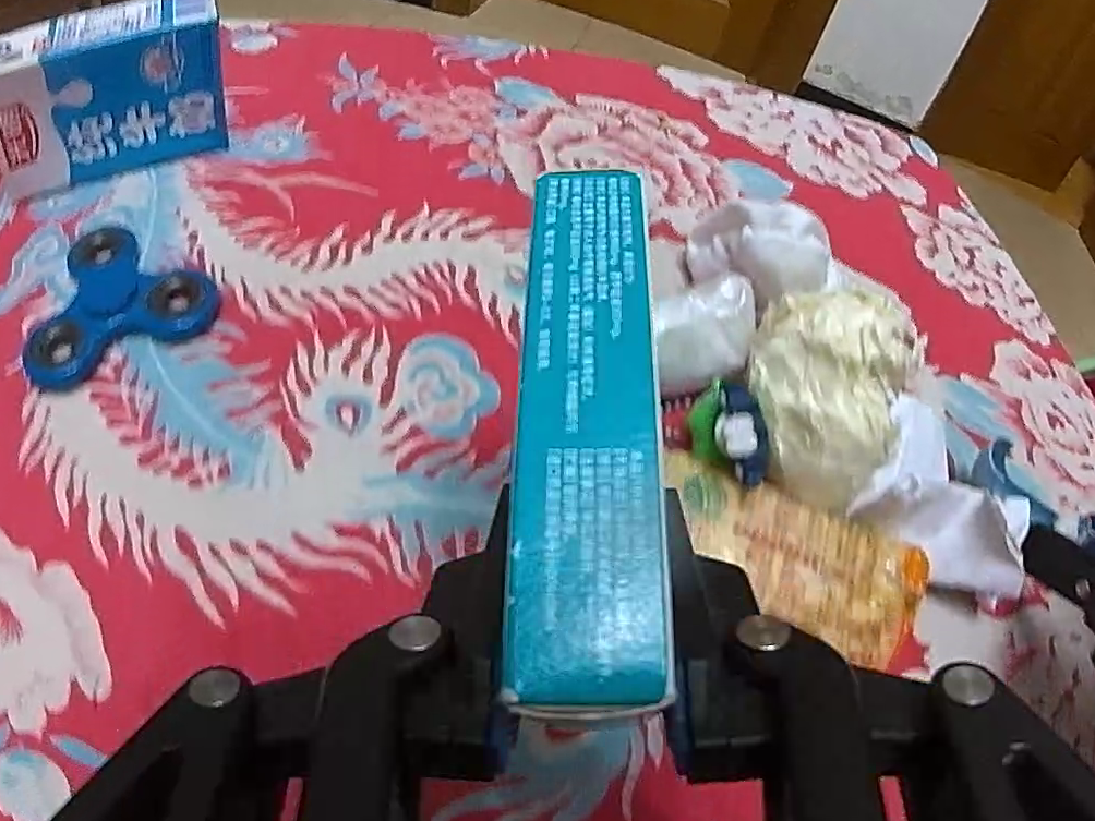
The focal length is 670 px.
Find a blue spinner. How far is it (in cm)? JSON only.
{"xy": [116, 306], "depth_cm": 17.5}
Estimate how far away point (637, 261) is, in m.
0.11
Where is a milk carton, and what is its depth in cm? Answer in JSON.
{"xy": [105, 88], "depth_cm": 19.6}
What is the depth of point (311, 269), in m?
0.22
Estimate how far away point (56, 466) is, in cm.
14.6
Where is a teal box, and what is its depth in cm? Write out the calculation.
Location: (590, 443)
Edge pixels: (514, 448), (660, 442)
Apparent size = √((660 - 514)² + (448 - 442)²) = 146 px
Real size ≈ 2.0 cm
Distance from the camera = focal length × real size / apparent size = 670 × 2.0 / 146 = 9.2 cm
